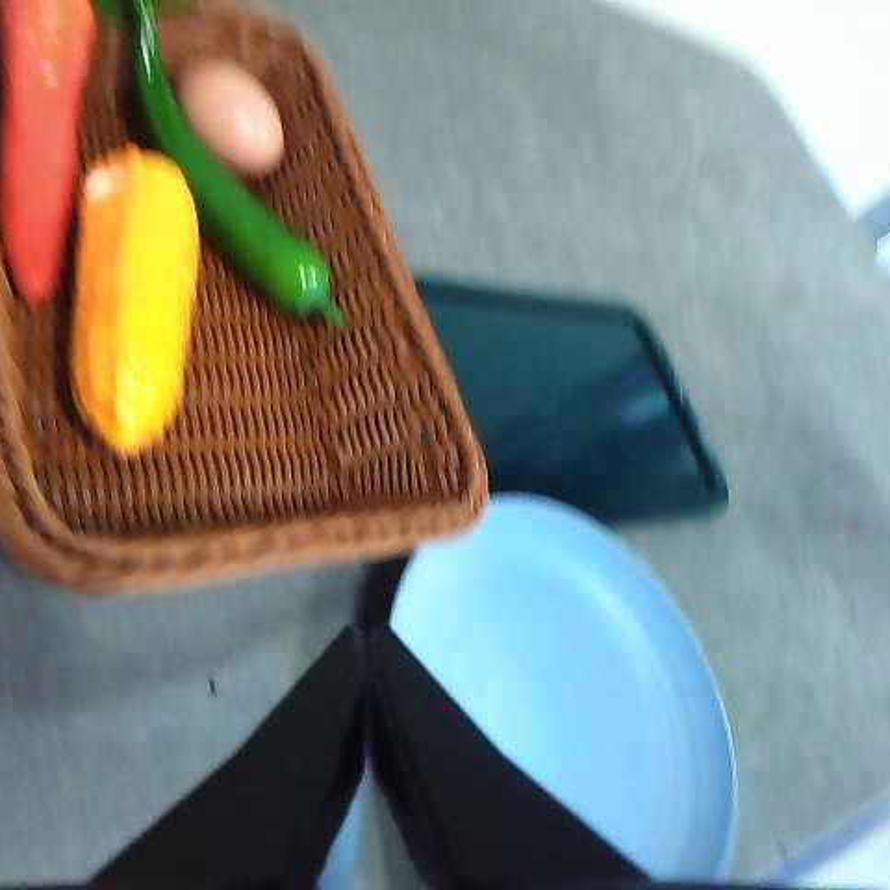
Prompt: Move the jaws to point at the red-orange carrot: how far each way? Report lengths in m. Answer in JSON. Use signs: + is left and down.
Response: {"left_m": 0.129, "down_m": -0.071}

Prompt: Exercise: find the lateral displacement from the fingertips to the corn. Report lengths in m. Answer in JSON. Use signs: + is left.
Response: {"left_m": 0.086}

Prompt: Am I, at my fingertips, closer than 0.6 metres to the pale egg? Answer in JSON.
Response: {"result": true}

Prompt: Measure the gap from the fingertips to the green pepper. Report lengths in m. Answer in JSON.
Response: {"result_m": 0.302}

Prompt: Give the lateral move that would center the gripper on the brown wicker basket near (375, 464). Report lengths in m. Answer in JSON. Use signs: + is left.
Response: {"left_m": -0.002}

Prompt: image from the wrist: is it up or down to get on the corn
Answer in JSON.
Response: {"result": "up"}

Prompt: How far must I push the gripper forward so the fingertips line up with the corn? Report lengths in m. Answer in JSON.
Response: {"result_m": 0.201}

